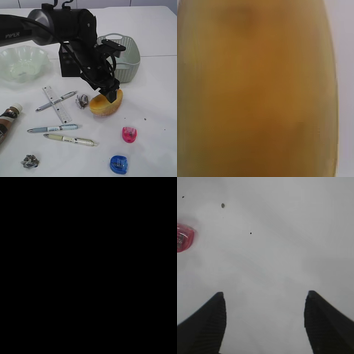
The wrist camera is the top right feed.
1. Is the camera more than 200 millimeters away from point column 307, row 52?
no
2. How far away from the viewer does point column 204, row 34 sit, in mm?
approximately 131 millimeters
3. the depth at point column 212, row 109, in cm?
approximately 13.2 centimeters
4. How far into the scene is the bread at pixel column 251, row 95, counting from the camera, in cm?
approximately 13.0 centimeters
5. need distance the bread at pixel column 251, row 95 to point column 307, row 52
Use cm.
approximately 2.2 centimeters
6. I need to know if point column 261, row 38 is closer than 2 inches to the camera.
no
